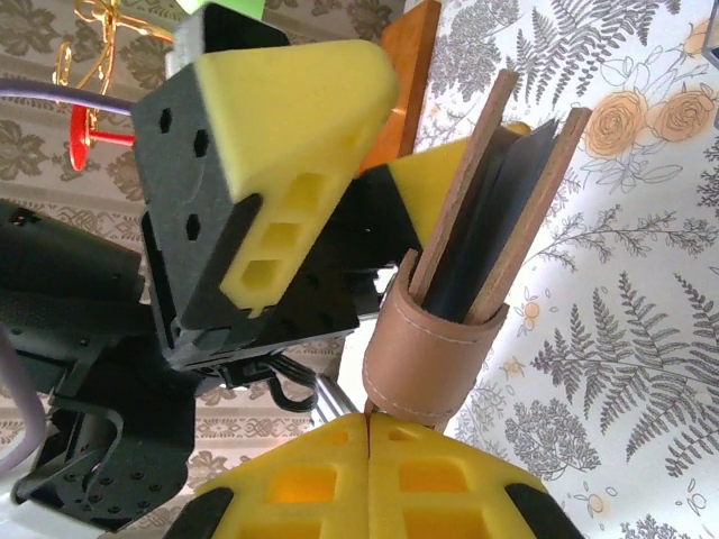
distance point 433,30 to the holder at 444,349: 49.2 centimeters
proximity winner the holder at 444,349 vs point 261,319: The holder at 444,349
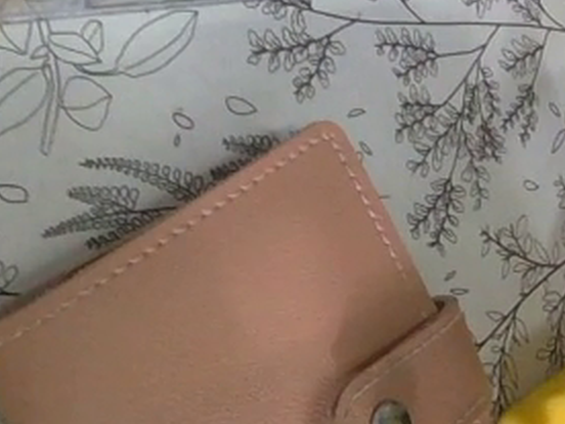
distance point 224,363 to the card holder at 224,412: 0.8 centimeters
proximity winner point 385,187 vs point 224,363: Point 224,363
